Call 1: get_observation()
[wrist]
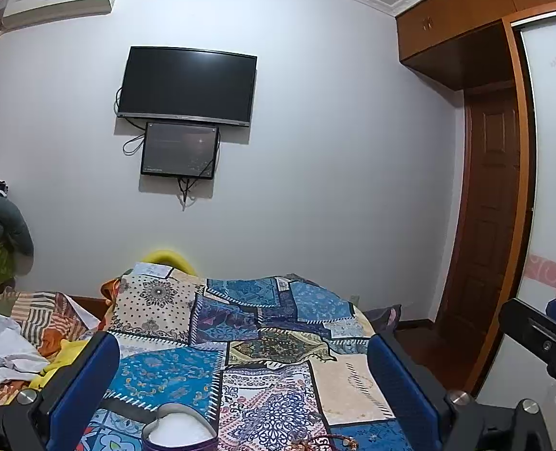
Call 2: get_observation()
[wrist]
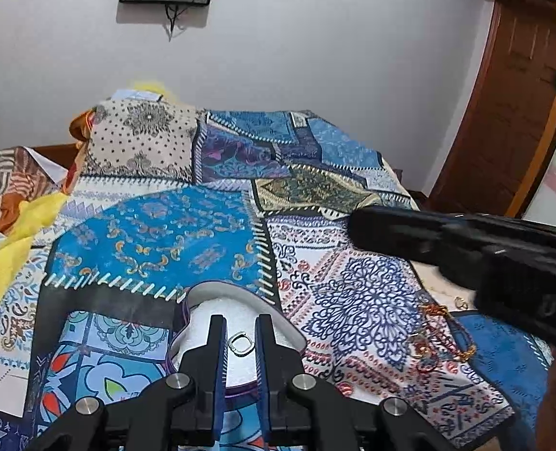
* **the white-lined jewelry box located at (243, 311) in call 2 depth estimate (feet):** 0.7
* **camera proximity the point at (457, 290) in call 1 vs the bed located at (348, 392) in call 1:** bed located at (348, 392) in call 1
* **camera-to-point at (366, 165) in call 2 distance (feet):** 2.6
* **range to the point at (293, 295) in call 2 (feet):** 0.9
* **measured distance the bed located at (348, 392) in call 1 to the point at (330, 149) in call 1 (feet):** 5.1
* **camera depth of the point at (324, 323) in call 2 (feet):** 0.8
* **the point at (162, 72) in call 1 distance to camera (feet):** 4.5
